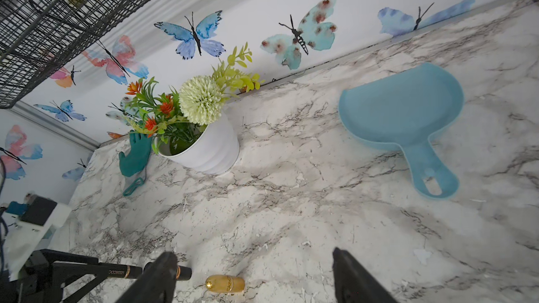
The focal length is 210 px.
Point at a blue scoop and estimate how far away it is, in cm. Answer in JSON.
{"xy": [399, 109], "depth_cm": 30.4}
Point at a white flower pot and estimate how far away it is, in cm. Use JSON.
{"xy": [212, 155], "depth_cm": 35.6}
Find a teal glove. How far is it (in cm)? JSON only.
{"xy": [133, 163], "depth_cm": 57.8}
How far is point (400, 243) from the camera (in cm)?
24.3
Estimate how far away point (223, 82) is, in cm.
30.3
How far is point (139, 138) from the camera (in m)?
0.619
